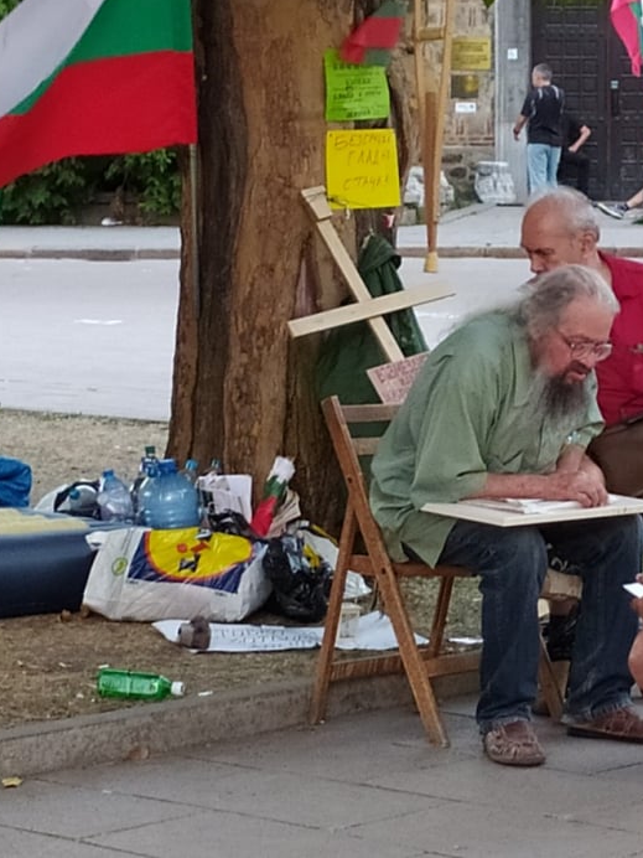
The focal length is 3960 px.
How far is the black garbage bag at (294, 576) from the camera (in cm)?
1256.6
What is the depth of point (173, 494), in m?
13.06
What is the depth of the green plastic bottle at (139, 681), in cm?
1092.6
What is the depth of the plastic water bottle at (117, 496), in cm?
1360.5
